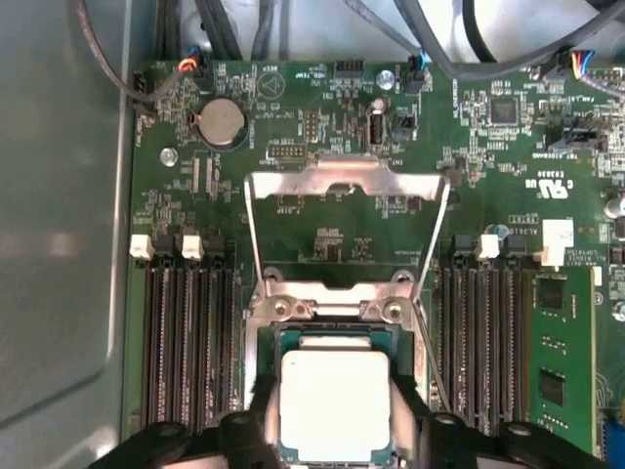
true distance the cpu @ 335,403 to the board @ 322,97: 5.1 in.
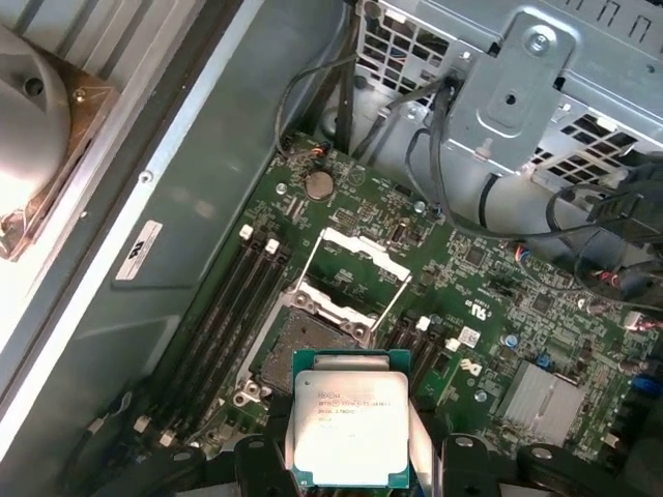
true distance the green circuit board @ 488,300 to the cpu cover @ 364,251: 3.8 in.
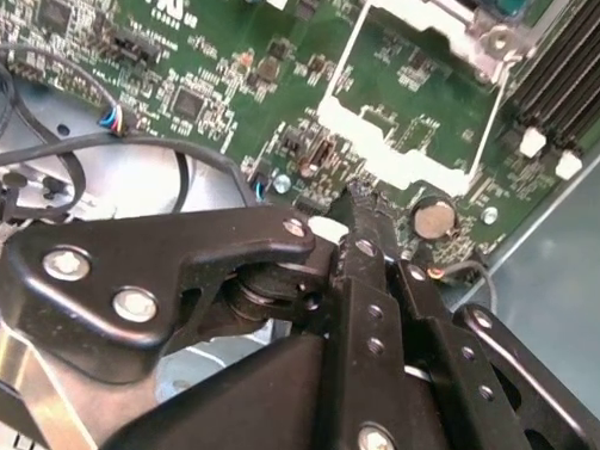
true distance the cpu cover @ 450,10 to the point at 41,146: 6.7 in.
